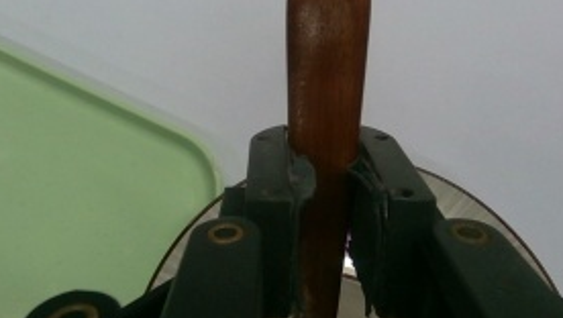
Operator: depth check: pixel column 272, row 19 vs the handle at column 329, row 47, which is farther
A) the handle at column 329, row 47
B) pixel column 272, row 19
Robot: B) pixel column 272, row 19
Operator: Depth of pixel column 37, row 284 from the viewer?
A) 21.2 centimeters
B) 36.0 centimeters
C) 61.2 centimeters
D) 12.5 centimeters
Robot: A) 21.2 centimeters
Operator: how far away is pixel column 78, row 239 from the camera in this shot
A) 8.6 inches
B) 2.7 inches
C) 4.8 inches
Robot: A) 8.6 inches
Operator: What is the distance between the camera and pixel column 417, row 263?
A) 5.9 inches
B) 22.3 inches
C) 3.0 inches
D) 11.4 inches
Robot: C) 3.0 inches
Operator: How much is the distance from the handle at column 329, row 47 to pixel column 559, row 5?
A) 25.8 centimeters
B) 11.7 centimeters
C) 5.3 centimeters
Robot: A) 25.8 centimeters
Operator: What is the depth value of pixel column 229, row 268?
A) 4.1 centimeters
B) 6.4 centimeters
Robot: B) 6.4 centimeters
